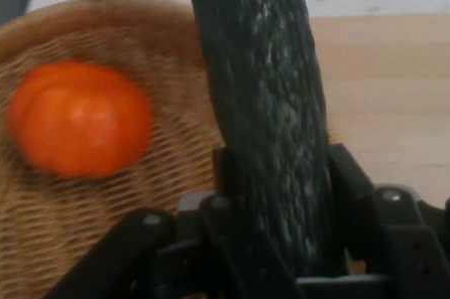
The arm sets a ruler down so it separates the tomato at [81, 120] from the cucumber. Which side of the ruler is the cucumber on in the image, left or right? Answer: right
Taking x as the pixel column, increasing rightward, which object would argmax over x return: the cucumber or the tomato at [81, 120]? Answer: the cucumber
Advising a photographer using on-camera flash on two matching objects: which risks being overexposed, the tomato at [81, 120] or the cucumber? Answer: the cucumber
